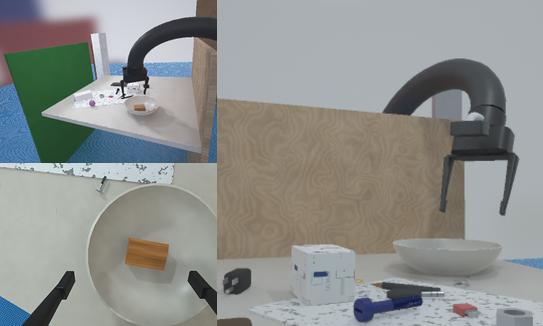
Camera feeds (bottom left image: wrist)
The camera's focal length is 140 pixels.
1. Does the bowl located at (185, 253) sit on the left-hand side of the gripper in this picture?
nope
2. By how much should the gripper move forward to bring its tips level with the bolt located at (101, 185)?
12.8 cm
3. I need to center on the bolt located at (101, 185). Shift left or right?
left
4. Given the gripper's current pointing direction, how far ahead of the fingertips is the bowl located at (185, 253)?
9.4 cm
